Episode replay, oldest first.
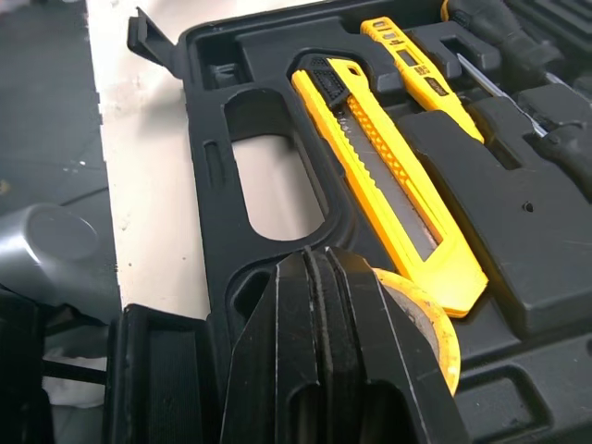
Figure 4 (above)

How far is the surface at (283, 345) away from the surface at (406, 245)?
6.9 centimetres
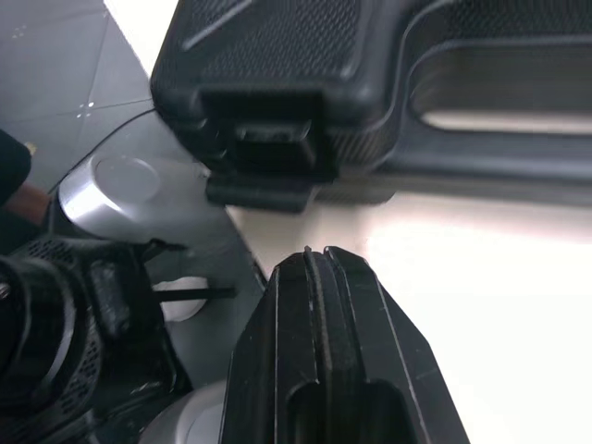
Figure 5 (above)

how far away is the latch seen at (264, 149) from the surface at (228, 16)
3.6 centimetres
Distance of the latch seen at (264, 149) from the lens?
9.4 centimetres
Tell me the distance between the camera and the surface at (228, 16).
9.4 centimetres
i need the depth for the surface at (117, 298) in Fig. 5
23.0 centimetres
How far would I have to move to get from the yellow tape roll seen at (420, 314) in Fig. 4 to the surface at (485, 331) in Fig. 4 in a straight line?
2.6 centimetres
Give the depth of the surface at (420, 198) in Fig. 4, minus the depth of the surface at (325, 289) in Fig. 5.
5.6 centimetres
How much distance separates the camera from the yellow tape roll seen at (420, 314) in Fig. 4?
9.3 centimetres
